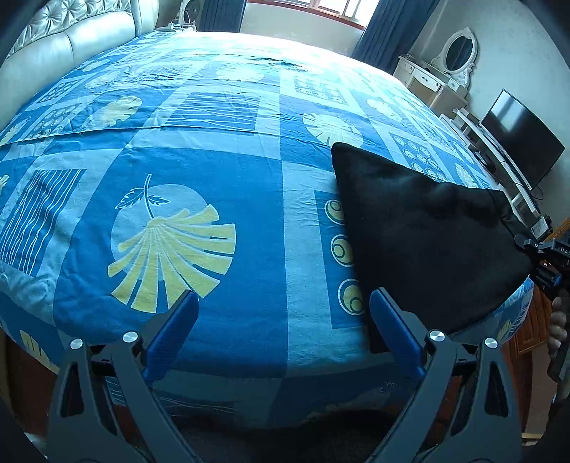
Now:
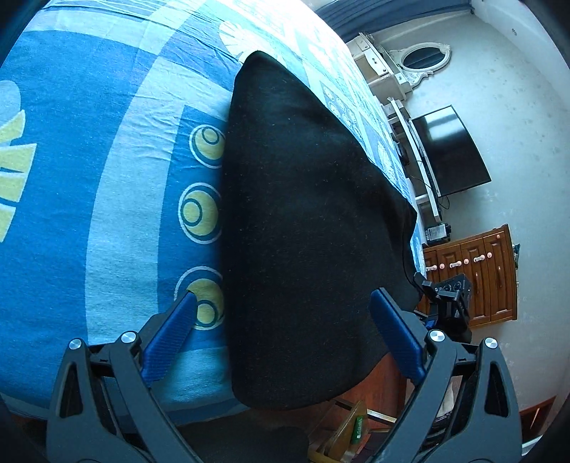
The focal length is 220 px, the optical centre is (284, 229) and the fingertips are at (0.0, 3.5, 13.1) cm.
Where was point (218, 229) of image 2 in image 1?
[355, 258]
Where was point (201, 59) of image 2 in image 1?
[307, 155]
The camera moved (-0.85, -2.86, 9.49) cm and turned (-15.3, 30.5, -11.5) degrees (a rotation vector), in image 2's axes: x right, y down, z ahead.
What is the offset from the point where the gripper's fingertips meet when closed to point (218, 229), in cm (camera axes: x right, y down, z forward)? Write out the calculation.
In image 1: (355, 258)
Lens distortion: too large to triangulate
Depth by eye ≈ 13.0 cm
Right of the camera = (x - centre x) × depth / focal length = (218 - 284) × 13.0 / 220 = -3.9 cm
Down from the camera = (y - centre y) × depth / focal length = (229 - 229) × 13.0 / 220 = 0.0 cm
Offset = (right, down, depth) - fingertips = (-3.9, 0.0, 13.0) - (0.0, 3.5, 13.1) = (-3.9, -3.5, -0.1) cm
Between the fingers? no
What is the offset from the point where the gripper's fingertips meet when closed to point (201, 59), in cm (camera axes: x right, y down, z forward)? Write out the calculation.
In image 1: (307, 155)
Lens distortion: too large to triangulate
Depth by eye ≈ 14.1 cm
Right of the camera ≈ -7.4 cm
Down from the camera ≈ -15.2 cm
Offset = (right, down, depth) - fingertips = (-7.4, -15.2, 14.1) - (0.0, 3.5, 13.1) = (-7.4, -18.7, 1.0) cm
Between the fingers? no
